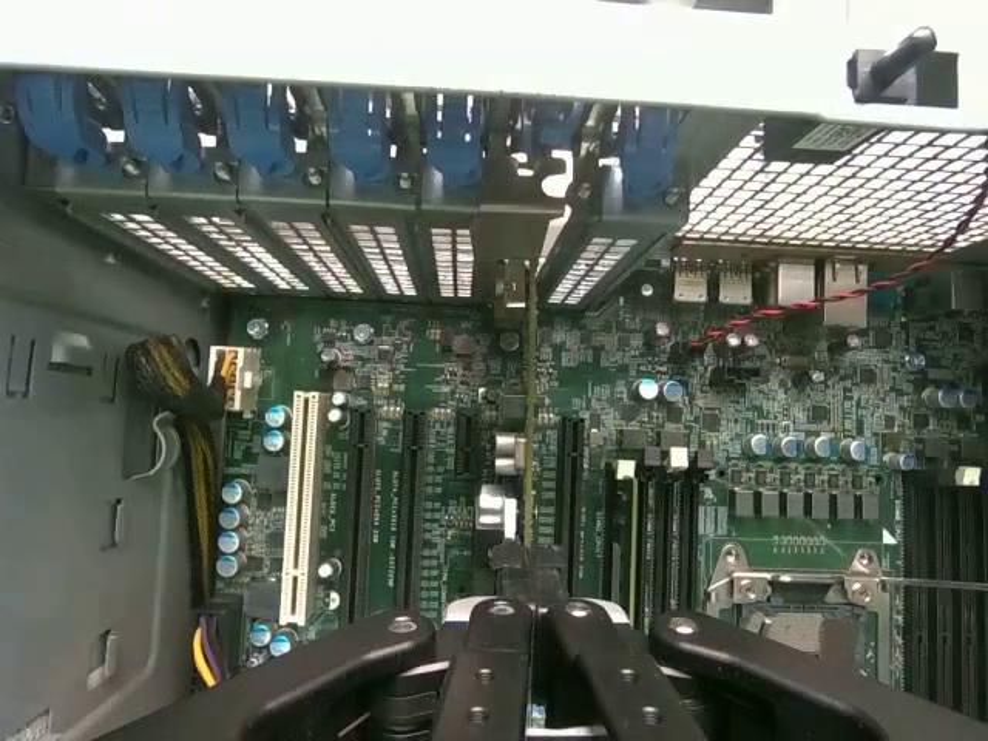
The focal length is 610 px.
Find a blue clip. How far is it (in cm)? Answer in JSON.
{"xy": [159, 124], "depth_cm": 12.3}
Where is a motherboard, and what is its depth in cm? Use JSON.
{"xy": [721, 477], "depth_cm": 24.5}
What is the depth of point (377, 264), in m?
0.189
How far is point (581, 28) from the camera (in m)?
0.099
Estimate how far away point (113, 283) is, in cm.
17.1
